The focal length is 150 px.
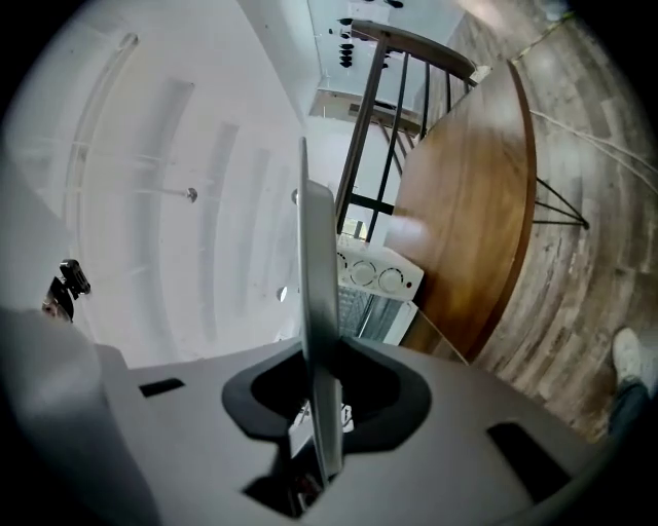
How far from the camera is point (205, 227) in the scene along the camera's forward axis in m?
2.933

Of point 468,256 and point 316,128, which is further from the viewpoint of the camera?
point 316,128

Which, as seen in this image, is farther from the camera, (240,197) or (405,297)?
(240,197)

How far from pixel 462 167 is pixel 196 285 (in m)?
4.531

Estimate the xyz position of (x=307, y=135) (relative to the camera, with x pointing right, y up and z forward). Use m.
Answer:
(-0.512, 3.152, 3.233)

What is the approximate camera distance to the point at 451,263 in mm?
253

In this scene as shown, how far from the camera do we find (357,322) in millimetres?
660

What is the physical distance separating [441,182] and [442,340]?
0.378 meters

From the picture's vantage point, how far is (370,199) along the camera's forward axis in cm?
85.2

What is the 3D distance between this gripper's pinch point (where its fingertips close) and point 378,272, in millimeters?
232

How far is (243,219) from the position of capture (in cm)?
416.9

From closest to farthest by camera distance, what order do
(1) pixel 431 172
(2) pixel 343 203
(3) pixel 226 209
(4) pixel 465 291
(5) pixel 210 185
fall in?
(4) pixel 465 291 < (1) pixel 431 172 < (2) pixel 343 203 < (5) pixel 210 185 < (3) pixel 226 209

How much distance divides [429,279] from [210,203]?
407.0 cm

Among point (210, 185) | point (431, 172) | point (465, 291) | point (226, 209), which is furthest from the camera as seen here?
point (226, 209)

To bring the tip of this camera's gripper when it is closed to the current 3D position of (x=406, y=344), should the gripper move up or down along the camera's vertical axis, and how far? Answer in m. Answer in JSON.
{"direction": "down", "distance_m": 0.141}

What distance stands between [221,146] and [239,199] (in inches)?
57.94

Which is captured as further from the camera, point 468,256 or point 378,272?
point 378,272

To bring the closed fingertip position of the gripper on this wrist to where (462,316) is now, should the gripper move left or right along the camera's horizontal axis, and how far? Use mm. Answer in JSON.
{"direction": "right", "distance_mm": 219}

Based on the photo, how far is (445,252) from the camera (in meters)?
0.280

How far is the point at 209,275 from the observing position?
11.262ft

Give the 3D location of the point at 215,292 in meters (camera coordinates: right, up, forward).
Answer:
(-3.177, -0.876, 3.764)

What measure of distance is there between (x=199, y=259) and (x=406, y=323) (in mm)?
4161

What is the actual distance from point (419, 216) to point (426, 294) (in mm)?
251

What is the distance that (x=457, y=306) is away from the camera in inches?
8.34

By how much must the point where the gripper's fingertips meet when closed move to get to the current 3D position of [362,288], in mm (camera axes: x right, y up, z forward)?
(78, -4, 213)

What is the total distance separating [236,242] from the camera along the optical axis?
4.214 metres

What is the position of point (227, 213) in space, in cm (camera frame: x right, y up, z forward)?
(-260.3, 124.4, 351.5)
